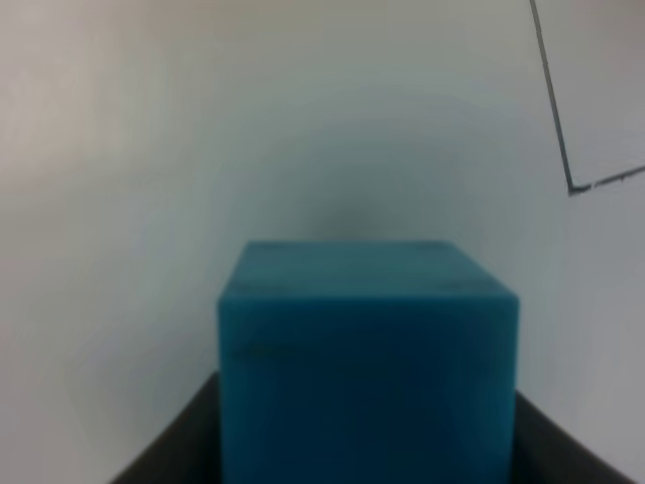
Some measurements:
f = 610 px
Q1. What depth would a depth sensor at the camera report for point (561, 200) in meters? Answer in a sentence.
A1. The camera is 0.259 metres from point (561, 200).

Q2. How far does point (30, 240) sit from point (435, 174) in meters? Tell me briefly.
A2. Looks like 0.154 metres.

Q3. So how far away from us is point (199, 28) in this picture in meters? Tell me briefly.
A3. 0.225 metres or so.

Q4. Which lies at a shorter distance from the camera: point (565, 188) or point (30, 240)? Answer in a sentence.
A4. That's point (30, 240).

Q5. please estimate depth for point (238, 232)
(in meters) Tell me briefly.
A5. 0.230 metres.

